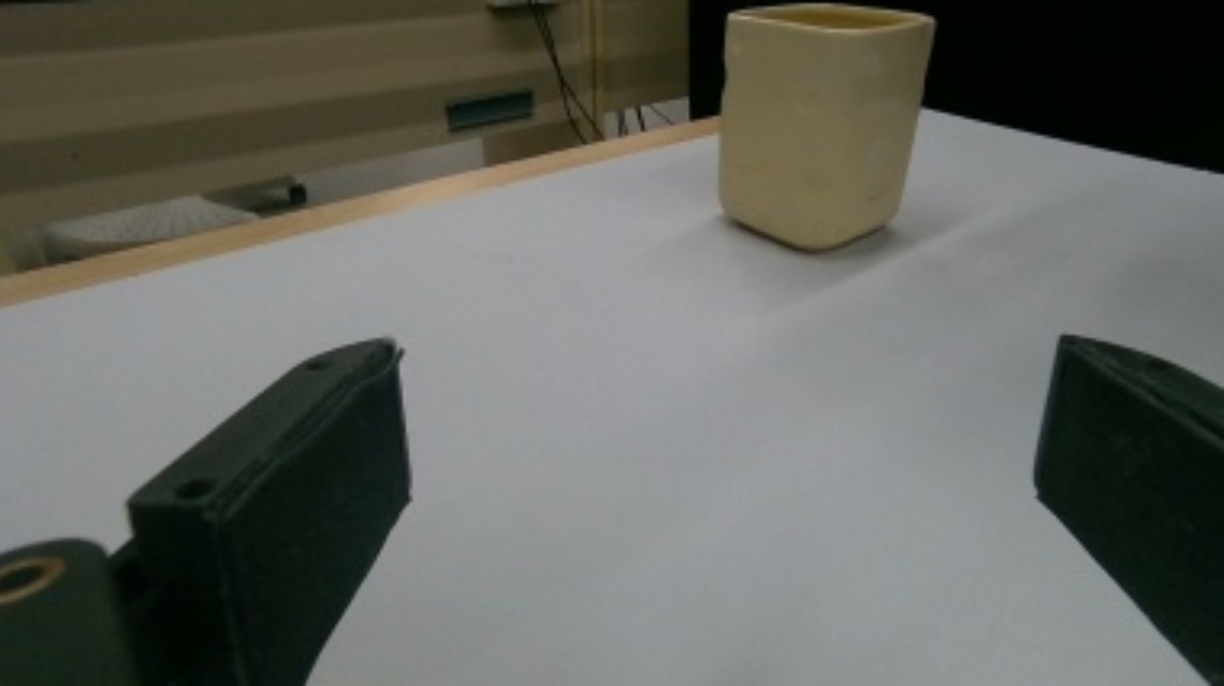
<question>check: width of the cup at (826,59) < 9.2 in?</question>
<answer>Yes</answer>
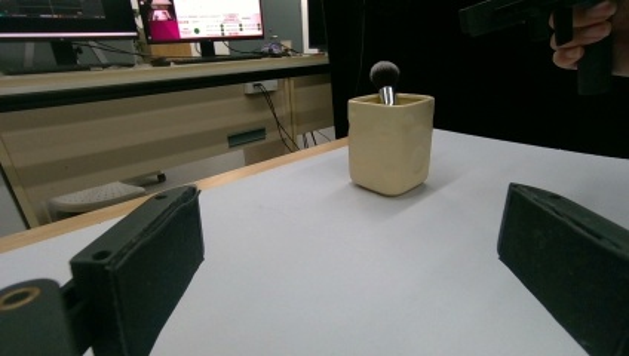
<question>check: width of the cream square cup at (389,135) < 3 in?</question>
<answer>No</answer>
